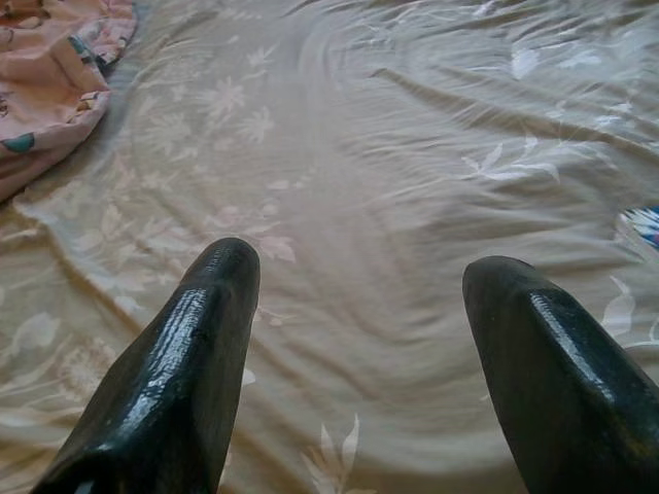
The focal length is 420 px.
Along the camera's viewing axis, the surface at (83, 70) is 23.7 in out.
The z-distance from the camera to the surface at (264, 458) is 11.7 in.
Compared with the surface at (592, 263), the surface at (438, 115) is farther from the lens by 5.8 in.
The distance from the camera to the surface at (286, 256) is 15.8 in.
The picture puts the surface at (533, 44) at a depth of 21.8 in.
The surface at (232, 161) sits 19.9 in from the camera.
